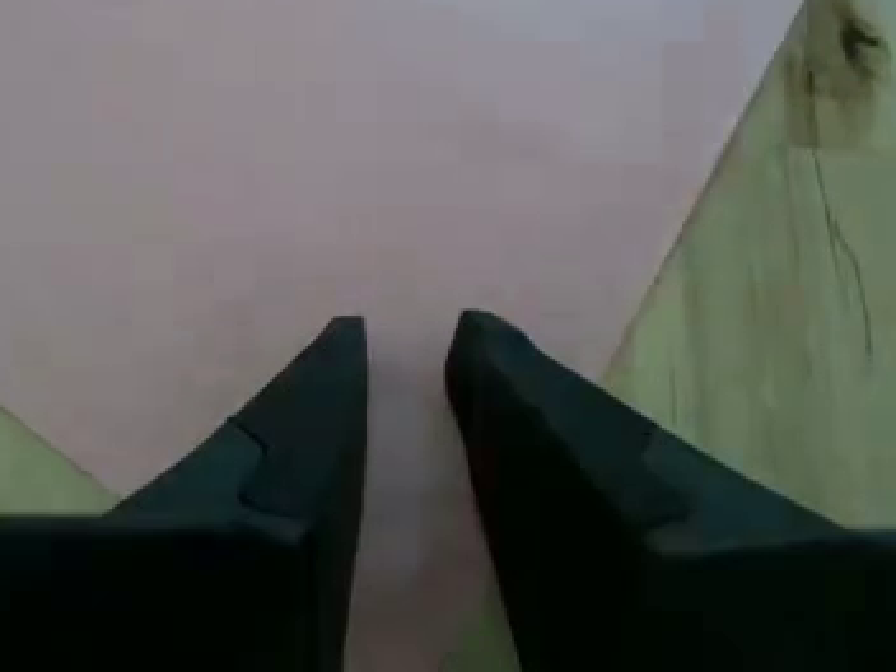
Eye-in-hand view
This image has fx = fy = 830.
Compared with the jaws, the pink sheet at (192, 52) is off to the left.
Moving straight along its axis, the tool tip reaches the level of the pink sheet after 2.2 cm.
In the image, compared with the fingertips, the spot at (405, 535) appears lower.
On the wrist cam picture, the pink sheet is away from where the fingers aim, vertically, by 3.8 cm up.
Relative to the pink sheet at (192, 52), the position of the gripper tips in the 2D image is lower.
